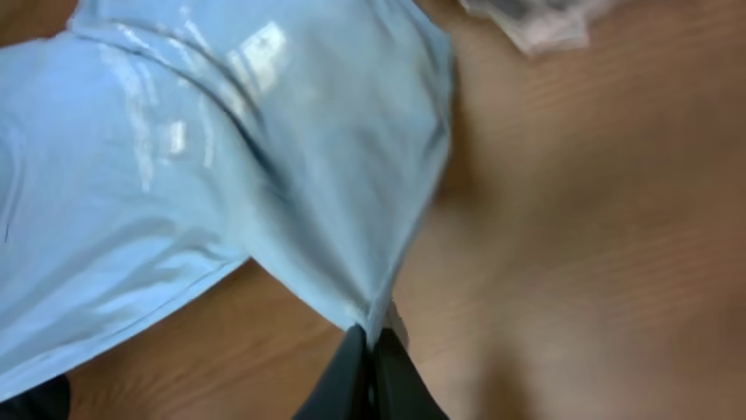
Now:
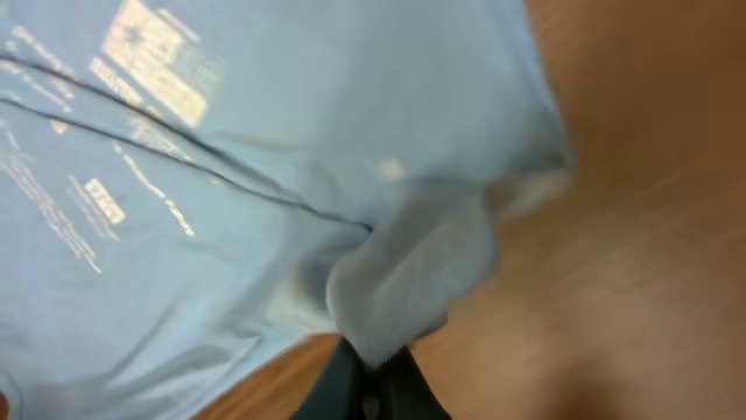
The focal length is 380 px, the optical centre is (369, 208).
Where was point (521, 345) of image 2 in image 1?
[478, 339]
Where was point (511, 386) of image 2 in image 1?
[466, 365]
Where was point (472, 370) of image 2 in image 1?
[444, 351]
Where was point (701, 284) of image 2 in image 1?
[582, 318]
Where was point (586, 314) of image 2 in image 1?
[519, 325]
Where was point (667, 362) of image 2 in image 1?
[558, 362]
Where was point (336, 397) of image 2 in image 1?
on the gripper
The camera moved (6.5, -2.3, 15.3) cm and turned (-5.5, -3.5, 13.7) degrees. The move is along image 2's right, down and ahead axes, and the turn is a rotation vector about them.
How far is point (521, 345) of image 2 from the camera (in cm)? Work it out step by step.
Match in image 1: (478, 339)
Lens distortion: small
With the camera's turn undone = (478, 339) rotated by (5.5, 3.5, -13.7) degrees = (524, 270)
Disparity in y = 270 - 345 = -75 px
Pixels from centre = 270 - 208 = 62 px
Depth = (focal length * move down - pixels from centre * move ahead) / disparity = (380 * (-2.3) - 62 * 15.3) / (-75) = (-874 - 948.6) / (-75) = -1822.6 / (-75) = 24.3 cm
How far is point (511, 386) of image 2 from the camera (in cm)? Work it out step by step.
Match in image 1: (466, 365)
Lens distortion: small
With the camera's turn undone = (466, 365) rotated by (5.5, 3.5, -13.7) degrees = (518, 297)
Disparity in y = 297 - 386 = -89 px
Pixels from centre = 297 - 208 = 89 px
Depth = (focal length * move down - pixels from centre * move ahead) / disparity = (380 * (-2.3) - 89 * 15.3) / (-89) = (-874 - 1361.7) / (-89) = -2235.7 / (-89) = 25.1 cm
